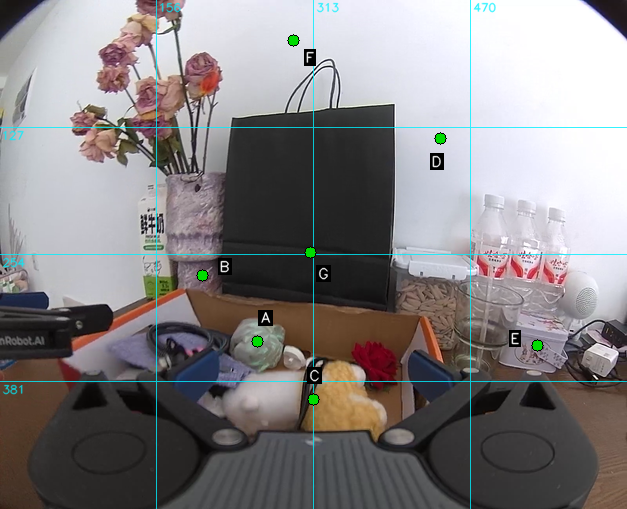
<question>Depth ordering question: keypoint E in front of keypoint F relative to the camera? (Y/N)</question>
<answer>Y</answer>
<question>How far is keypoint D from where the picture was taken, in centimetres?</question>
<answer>40</answer>
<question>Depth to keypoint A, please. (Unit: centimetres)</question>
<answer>31</answer>
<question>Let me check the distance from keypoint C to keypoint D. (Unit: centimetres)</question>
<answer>43</answer>
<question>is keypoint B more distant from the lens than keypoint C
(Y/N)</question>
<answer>Y</answer>
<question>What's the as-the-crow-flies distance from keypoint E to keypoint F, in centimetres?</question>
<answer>65</answer>
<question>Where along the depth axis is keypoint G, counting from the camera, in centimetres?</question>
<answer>40</answer>
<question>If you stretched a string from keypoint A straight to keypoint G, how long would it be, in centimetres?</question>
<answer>15</answer>
